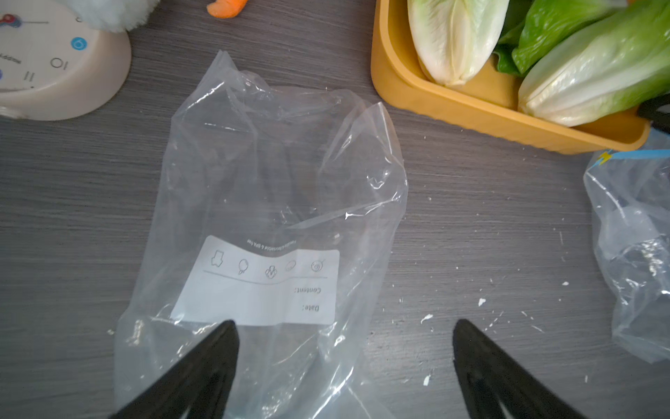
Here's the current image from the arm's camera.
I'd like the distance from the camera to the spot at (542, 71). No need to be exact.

About 11 inches

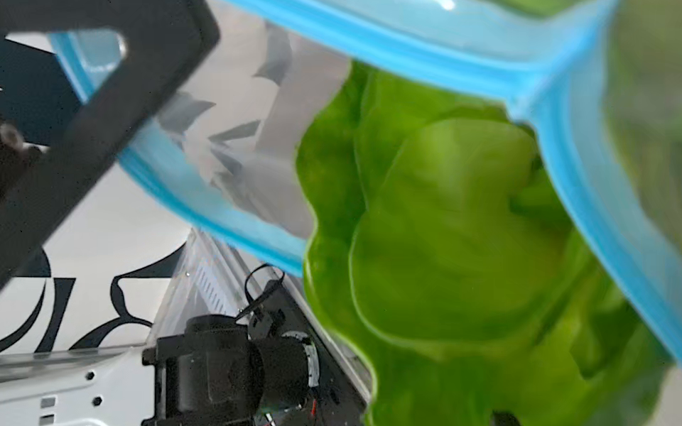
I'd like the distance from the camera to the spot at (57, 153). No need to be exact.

About 4 inches

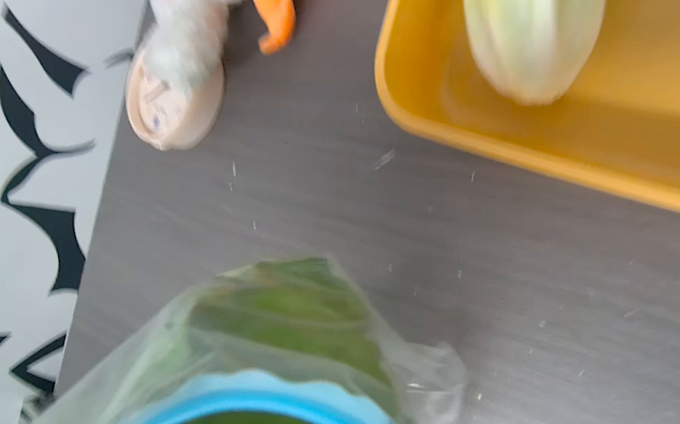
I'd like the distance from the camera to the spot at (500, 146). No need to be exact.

About 11 inches

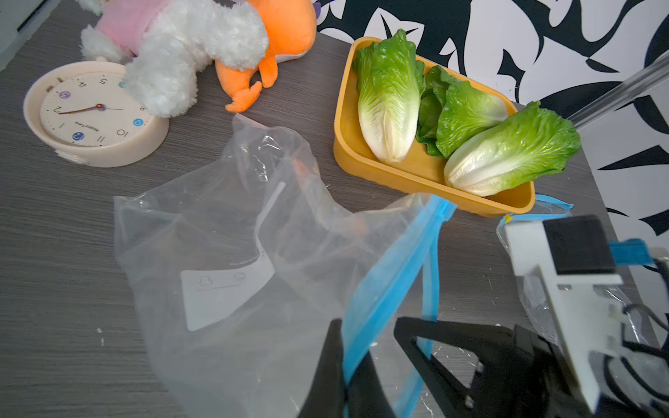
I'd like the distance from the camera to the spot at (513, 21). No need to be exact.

About 18 inches

